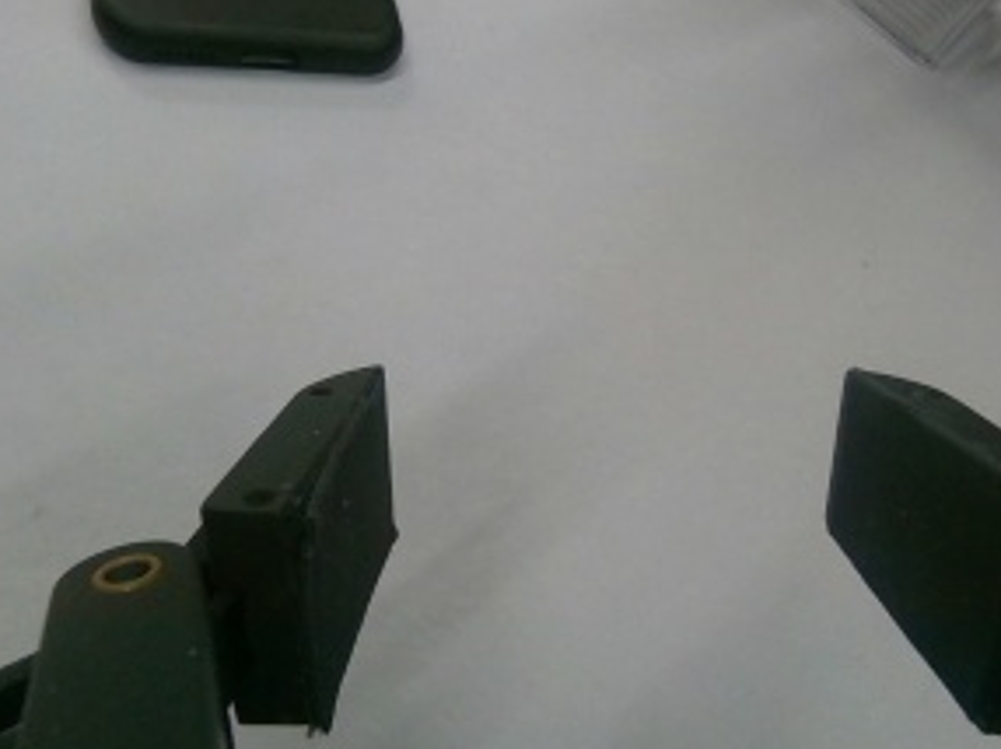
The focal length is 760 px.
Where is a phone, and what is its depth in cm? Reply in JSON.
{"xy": [316, 33], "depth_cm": 20.1}
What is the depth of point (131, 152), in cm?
17.7
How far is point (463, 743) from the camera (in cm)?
14.1
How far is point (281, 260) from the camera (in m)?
0.176
